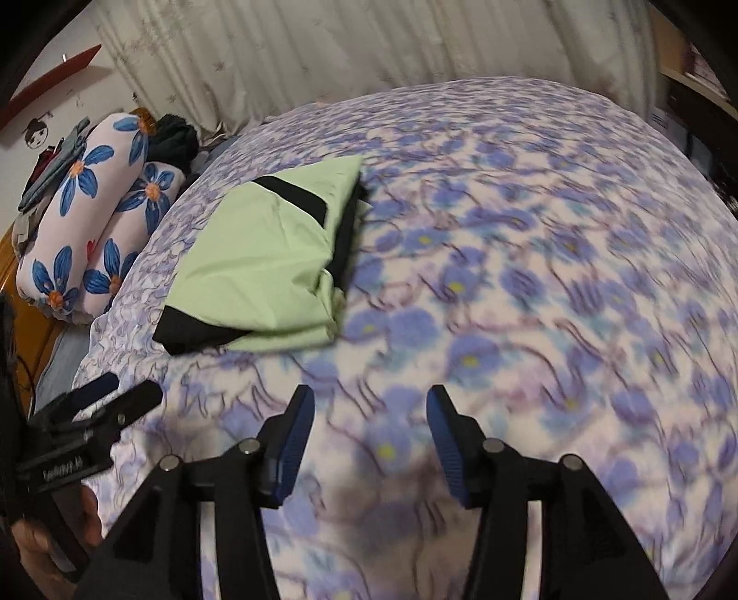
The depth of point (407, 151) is 16.7in.
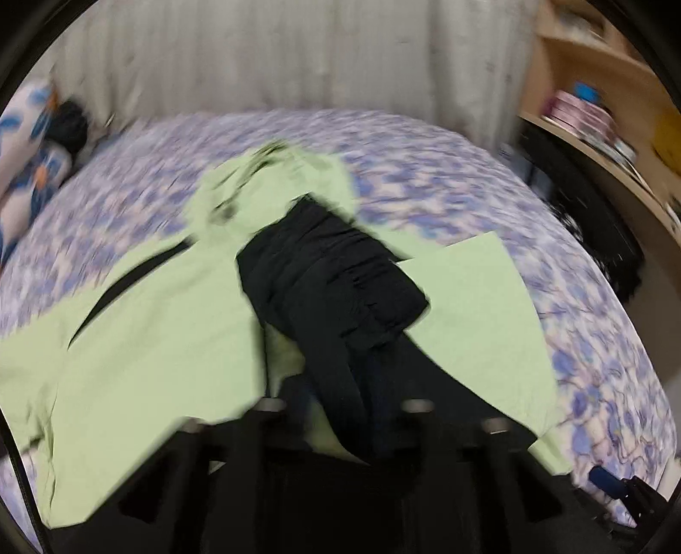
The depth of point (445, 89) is 35.6in.
